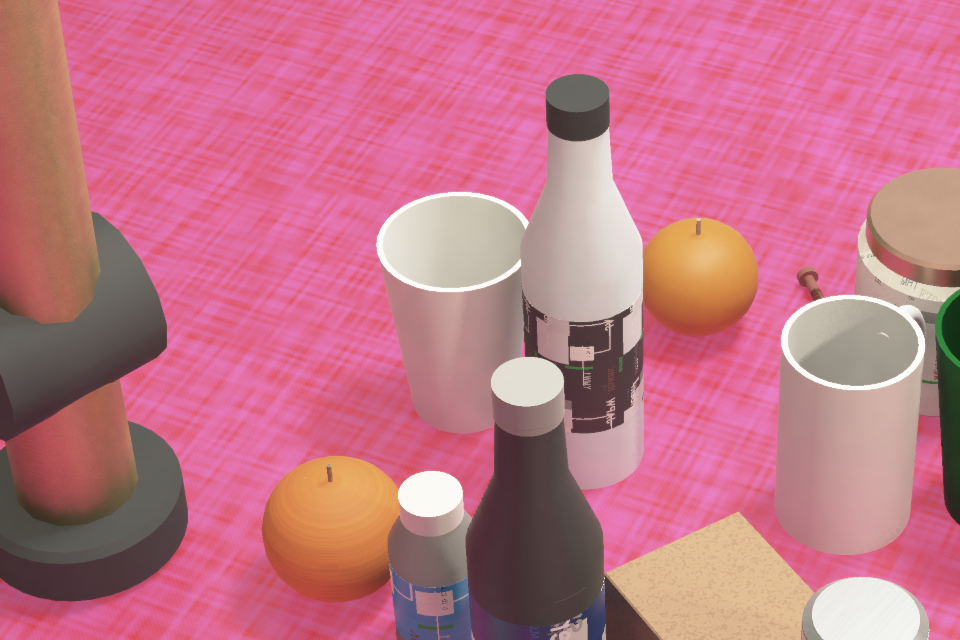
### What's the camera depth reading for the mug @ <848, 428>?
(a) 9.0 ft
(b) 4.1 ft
b

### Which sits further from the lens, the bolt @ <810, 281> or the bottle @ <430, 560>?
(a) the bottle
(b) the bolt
b

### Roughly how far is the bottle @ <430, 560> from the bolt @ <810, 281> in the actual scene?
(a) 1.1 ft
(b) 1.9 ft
a

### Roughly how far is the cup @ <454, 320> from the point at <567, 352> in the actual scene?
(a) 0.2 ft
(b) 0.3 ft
a

